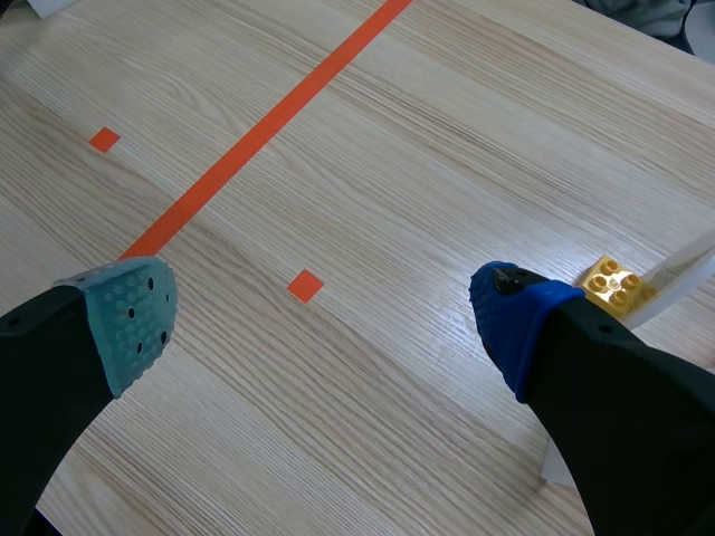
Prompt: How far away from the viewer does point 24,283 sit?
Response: 12.4 in.

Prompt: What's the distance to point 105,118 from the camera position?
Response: 14.7 in.

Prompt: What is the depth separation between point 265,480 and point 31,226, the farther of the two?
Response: 2.5 in.

